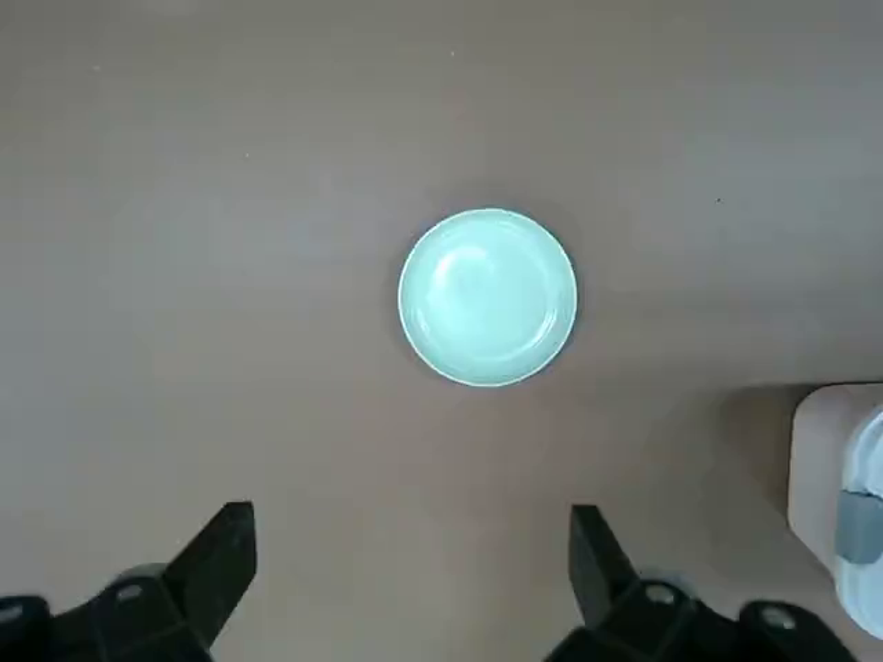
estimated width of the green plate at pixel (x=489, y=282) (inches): 7.8
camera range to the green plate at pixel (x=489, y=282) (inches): 24.0
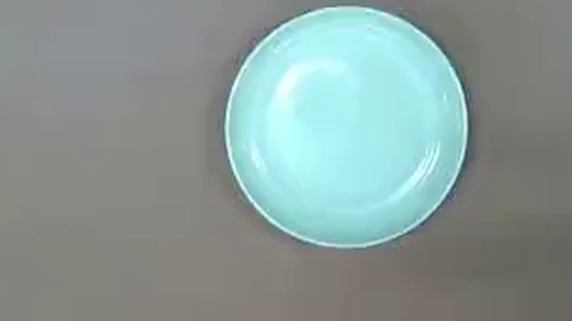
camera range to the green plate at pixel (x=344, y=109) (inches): 24.0
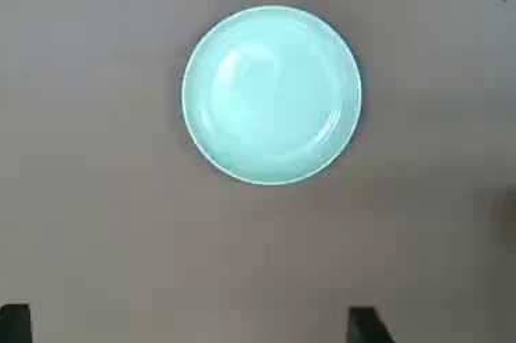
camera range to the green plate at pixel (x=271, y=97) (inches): 24.1
